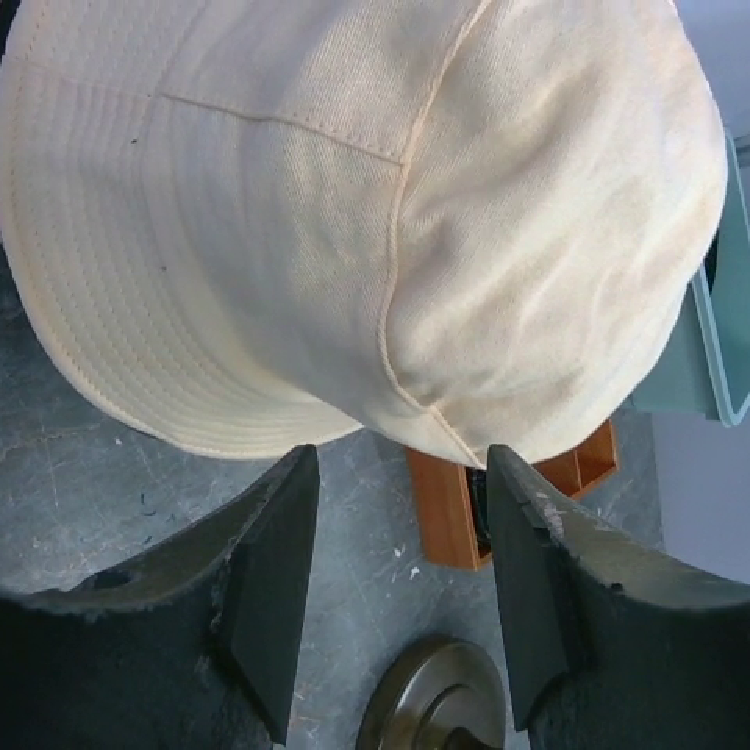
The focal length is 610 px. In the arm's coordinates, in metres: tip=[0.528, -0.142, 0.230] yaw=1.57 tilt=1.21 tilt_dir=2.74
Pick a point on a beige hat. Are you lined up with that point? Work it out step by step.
Beige hat: pixel (422, 222)
Where the gripper would land if it went straight down: (83, 464)
Gap right in the picture ≈ -0.009 m (measured in the arm's xy plane; from this camera angle, the point appears right of the landing spot)
Gap up in the picture ≈ 0.052 m
Picture right, in the arm's axes = (cos(yaw), sin(yaw)) = (cos(1.57), sin(1.57)) = (0.001, 1.000)
Picture up, in the arm's axes = (-sin(yaw), cos(yaw)) = (-1.000, 0.001)
Move = gap right * picture right + gap up * picture up = -0.009 * (0.001, 1.000) + 0.052 * (-1.000, 0.001) = (-0.052, -0.009) m
Goal = tip + move = (0.528, -0.142) + (-0.052, -0.009) = (0.476, -0.151) m
Length of the move = sqrt((-0.052)^2 + (-0.009)^2) = 0.053 m
Lined up (within 0.02 m)? 0.053 >= 0.02, so no
